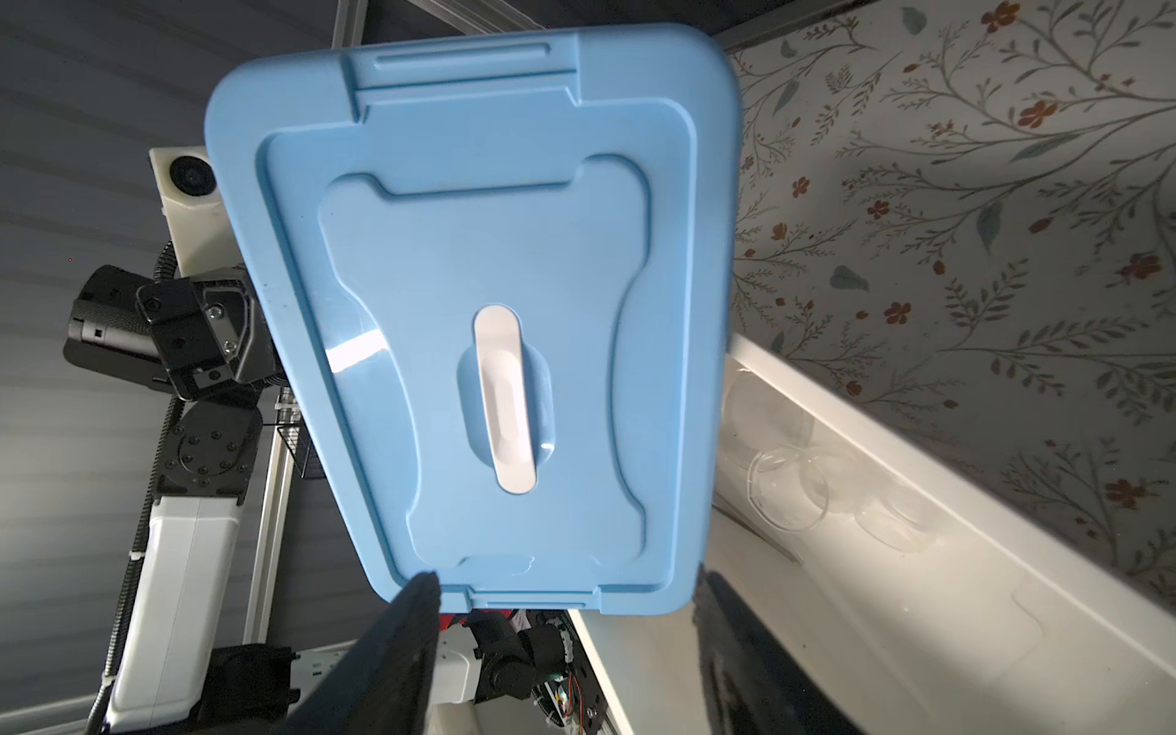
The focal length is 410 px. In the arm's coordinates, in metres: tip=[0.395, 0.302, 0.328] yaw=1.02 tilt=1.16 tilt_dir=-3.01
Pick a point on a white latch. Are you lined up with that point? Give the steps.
White latch: pixel (496, 323)
Spot straight below the gripper: (961, 533)
Offset right in the picture ≈ -0.044 m
Offset up in the picture ≈ 0.079 m
Picture right, in the arm's axes = (cos(yaw), sin(yaw)) = (cos(1.02), sin(1.02)) = (0.523, 0.852)
Picture up, in the arm's axes = (-sin(yaw), cos(yaw)) = (-0.852, 0.523)
Move = offset right × picture right + offset up × picture up = -0.044 × (0.523, 0.852) + 0.079 × (-0.852, 0.523) = (-0.090, 0.004) m
New position = tip + move = (0.395, 0.302) + (-0.090, 0.004) = (0.305, 0.306) m
Length of the move = √((-0.090)² + 0.004²) = 0.090 m
Lined up (within 0.02 m)? 0.090 ≥ 0.02, so no
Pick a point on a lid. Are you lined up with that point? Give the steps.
Lid: pixel (479, 197)
Spot straight below the gripper: (961, 533)
Offset right in the picture ≈ -0.022 m
Offset up in the picture ≈ 0.109 m
Picture right, in the arm's axes = (cos(yaw), sin(yaw)) = (cos(1.02), sin(1.02)) = (0.523, 0.852)
Picture up, in the arm's axes = (-sin(yaw), cos(yaw)) = (-0.852, 0.523)
Move = offset right × picture right + offset up × picture up = -0.022 × (0.523, 0.852) + 0.109 × (-0.852, 0.523) = (-0.104, 0.038) m
New position = tip + move = (0.395, 0.302) + (-0.104, 0.038) = (0.291, 0.340) m
Length of the move = √((-0.104)² + 0.038²) = 0.111 m
Lined up (within 0.02 m)? 0.111 ≥ 0.02, so no
